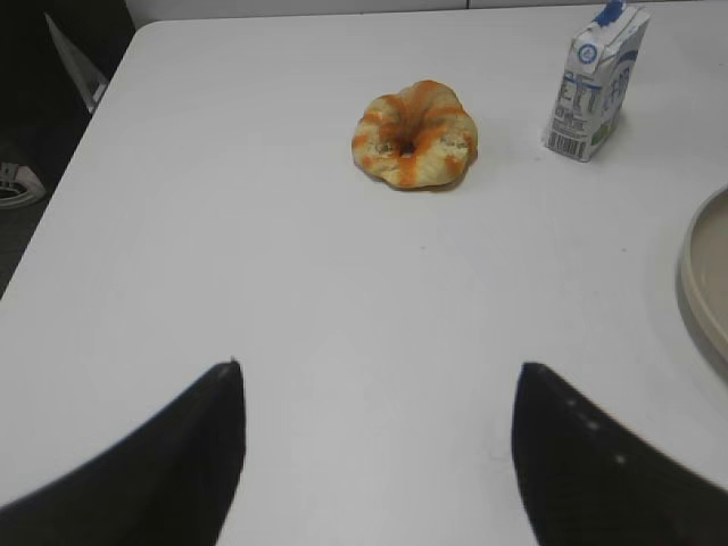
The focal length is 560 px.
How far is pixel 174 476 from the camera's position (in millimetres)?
84

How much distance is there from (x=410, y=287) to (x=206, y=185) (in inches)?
7.91

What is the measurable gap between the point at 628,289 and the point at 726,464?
0.411ft

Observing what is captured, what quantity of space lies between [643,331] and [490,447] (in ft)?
0.451

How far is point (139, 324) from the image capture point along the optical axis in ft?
1.284

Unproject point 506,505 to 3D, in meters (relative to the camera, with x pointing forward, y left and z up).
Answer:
(0.311, -0.079, -0.139)

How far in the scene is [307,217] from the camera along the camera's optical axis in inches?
17.84

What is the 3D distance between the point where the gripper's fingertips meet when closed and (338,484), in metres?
0.224

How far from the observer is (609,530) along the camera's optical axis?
0.076 metres

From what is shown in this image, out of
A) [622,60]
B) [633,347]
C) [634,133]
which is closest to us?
[633,347]

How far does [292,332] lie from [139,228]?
0.539ft

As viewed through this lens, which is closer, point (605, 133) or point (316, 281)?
point (316, 281)

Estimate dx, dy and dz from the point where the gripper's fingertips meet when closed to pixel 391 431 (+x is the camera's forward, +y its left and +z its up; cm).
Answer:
(21.8, -1.4, -7.5)

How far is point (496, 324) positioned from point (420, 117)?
0.646 feet

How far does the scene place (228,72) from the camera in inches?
23.08

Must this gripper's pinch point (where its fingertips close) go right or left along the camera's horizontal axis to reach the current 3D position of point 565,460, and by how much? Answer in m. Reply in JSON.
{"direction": "right", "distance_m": 0.030}

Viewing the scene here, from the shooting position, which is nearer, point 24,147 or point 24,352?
point 24,352

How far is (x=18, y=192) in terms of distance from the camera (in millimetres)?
1040

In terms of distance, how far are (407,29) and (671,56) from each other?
0.277 meters

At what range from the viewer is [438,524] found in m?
0.305

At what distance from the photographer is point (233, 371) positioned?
112 mm

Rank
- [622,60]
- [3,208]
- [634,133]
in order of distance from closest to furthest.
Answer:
[622,60], [634,133], [3,208]

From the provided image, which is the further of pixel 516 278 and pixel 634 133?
pixel 634 133

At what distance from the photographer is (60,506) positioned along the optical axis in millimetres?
69

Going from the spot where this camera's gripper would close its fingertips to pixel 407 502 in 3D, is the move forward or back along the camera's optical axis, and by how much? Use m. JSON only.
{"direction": "forward", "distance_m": 0.193}

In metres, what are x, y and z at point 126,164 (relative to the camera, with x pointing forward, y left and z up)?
(0.498, 0.210, 0.080)

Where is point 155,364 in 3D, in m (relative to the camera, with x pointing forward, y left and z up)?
(0.371, 0.138, -0.073)
